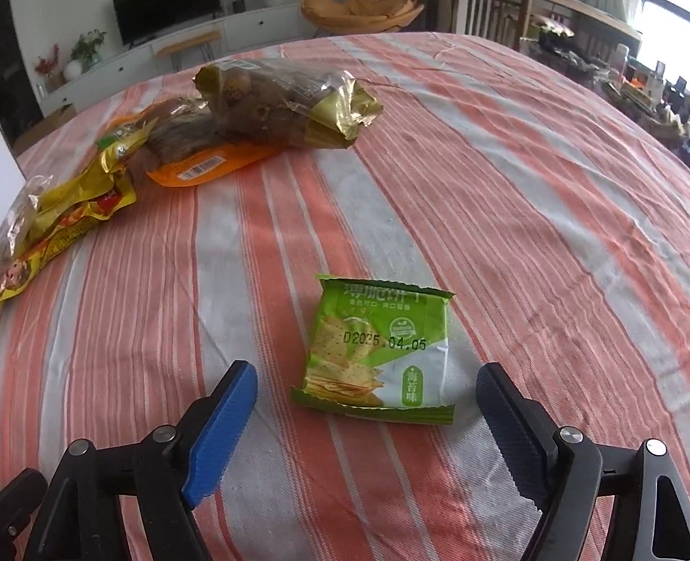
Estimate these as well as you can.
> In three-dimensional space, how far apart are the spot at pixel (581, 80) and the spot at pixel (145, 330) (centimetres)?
The distance is about 85.4 cm.
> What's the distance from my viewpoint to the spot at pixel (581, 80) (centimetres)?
Depth: 49.1 cm.
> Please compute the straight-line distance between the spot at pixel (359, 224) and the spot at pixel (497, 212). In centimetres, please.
Close to 7.8 cm.
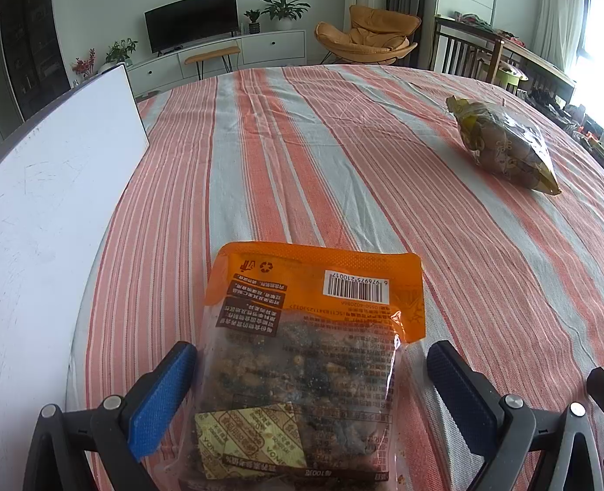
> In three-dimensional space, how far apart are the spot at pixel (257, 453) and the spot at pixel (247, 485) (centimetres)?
The distance is about 1.2 cm.
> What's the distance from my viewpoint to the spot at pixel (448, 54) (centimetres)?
Depth: 154.9 cm.
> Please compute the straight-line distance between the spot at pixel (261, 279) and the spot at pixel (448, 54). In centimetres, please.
Close to 245.3 cm.
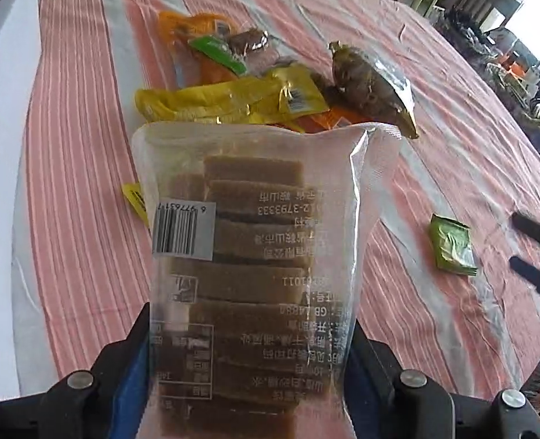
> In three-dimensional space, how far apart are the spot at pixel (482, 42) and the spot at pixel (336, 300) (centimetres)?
The distance is about 119.1 cm.
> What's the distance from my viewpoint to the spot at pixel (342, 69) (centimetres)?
Depth: 33.0 cm.
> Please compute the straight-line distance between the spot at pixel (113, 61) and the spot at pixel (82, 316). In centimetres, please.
Close to 25.2 cm.
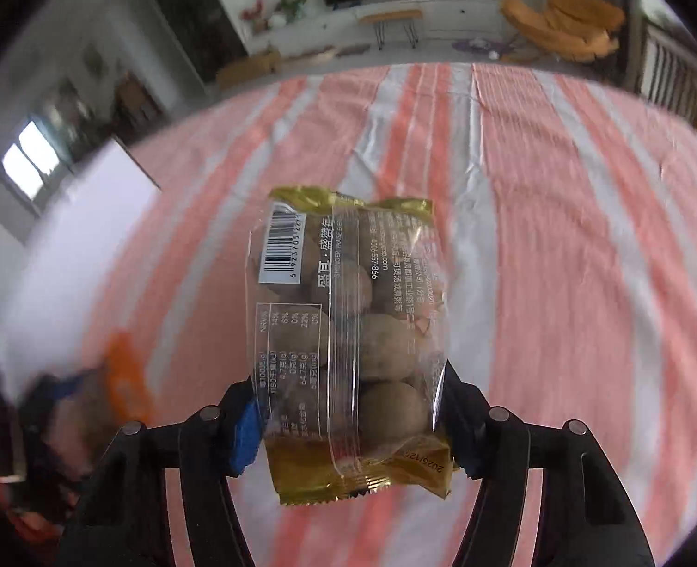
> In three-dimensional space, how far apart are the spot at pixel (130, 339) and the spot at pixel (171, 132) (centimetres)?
The distance is about 51.3 cm.
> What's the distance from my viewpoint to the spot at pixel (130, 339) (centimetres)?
Depth: 19.4 cm.
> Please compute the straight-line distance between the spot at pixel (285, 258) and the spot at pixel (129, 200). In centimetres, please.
Close to 31.1 cm.
